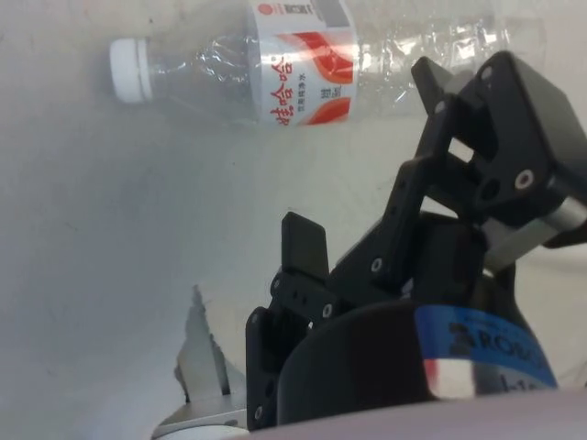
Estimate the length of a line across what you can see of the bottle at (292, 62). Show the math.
True span ≈ 22.1 cm
Opposite edges: (111, 62), (541, 62)
Apparent span = 541 - 111 = 430 px
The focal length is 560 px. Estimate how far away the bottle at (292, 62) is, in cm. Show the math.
Depth = focal length · true span / apparent span = 560 · 22.1 / 430 = 28.8 cm
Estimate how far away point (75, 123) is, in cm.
33.7
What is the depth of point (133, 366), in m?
0.492
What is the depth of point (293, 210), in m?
0.412
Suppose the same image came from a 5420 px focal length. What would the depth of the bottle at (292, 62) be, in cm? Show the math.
Depth = focal length · true span / apparent span = 5420 · 22.1 / 430 = 278.6 cm
